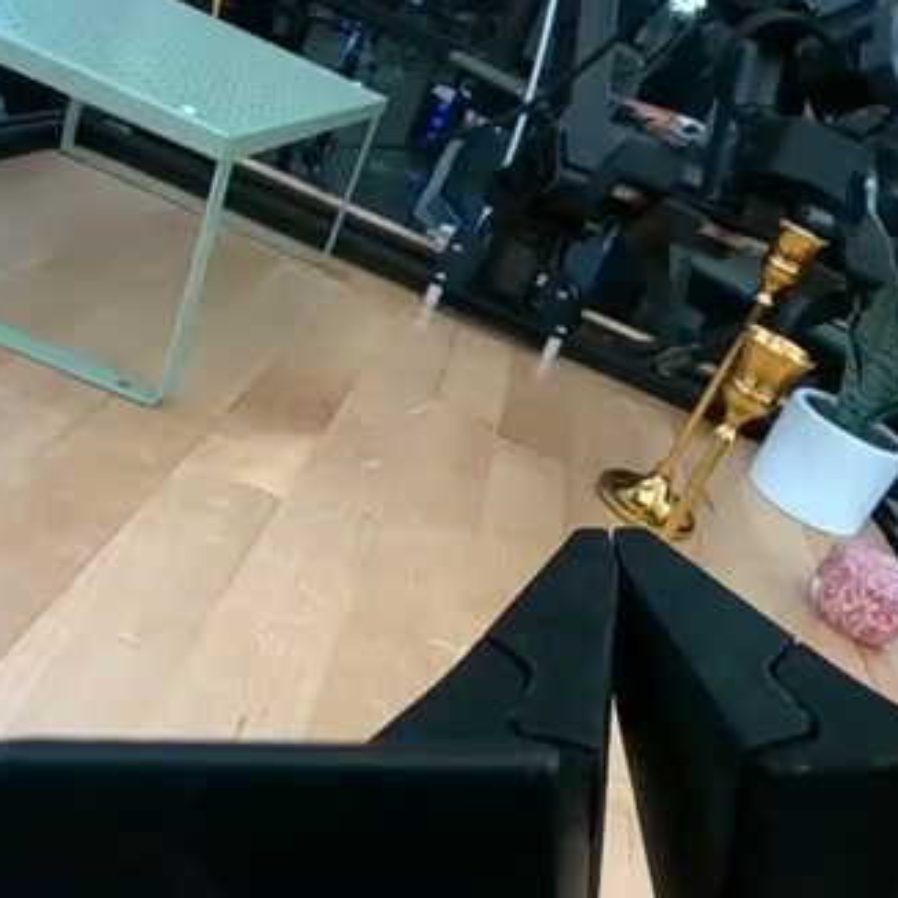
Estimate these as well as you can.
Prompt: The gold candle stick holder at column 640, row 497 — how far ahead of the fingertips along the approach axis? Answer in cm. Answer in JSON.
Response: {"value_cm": 40.4}

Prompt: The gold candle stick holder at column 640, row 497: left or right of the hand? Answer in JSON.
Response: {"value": "right"}

